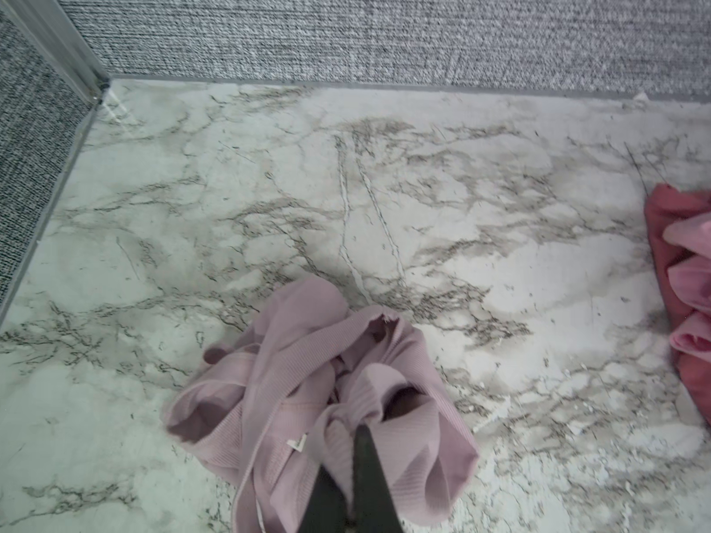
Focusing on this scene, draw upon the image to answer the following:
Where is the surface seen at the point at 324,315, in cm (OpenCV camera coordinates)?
(-2.6, 3.8, 24.5)

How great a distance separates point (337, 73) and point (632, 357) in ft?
1.605

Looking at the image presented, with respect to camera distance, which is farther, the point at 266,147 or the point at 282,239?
the point at 266,147

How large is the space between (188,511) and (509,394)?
303mm

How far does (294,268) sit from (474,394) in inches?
8.51

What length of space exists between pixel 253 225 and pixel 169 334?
0.139 m

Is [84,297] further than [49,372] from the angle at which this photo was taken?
Yes

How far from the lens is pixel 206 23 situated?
0.401m

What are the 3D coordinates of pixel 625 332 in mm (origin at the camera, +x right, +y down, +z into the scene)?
(276, 64, 312)

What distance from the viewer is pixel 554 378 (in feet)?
0.963

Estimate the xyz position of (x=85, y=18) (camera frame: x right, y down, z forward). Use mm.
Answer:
(-363, -310, 397)

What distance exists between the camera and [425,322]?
30.9cm

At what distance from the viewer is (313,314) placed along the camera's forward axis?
0.243 m

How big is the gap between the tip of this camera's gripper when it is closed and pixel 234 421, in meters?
0.171

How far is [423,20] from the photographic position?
1.300 feet

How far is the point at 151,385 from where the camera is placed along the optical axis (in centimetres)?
27.8

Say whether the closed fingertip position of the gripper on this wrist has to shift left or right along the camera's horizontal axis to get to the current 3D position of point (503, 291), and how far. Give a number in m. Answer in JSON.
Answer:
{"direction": "right", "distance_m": 0.161}

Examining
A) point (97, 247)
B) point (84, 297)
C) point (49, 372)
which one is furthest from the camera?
point (97, 247)

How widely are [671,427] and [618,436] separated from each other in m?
0.052

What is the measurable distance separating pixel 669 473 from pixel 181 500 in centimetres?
42.8

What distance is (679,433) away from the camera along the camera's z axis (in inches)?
10.98

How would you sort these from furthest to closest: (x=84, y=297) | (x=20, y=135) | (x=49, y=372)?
(x=20, y=135) > (x=84, y=297) > (x=49, y=372)

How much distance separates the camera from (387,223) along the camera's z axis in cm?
35.1

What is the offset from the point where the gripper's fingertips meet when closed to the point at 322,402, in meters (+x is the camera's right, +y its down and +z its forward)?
(-0.021, 0.040, 0.123)

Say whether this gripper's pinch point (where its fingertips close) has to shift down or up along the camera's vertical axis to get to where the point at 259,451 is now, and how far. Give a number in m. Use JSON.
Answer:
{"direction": "down", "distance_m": 0.062}

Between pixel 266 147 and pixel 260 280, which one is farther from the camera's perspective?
pixel 266 147

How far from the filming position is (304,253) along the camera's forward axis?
33.4 cm
